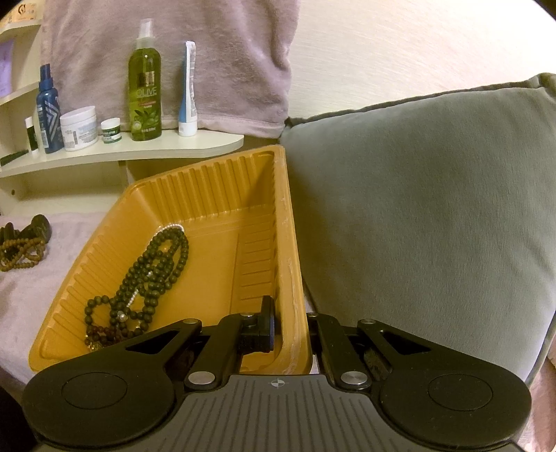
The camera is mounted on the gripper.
What is the depth separation between the point at (x=179, y=436) and the towel near (x=167, y=59), the farther of the two? No need to be exact.
24 centimetres.
Does the cushion near (x=417, y=216) lie beyond 40 centimetres of the camera? Yes or no?
No.
Which is nearer to us in this shot, the shelf near (x=146, y=150) or the point at (x=432, y=311)?
The point at (x=432, y=311).
I want the one farther from the camera, the point at (x=348, y=78) or the tray near (x=195, y=195).
The point at (x=348, y=78).
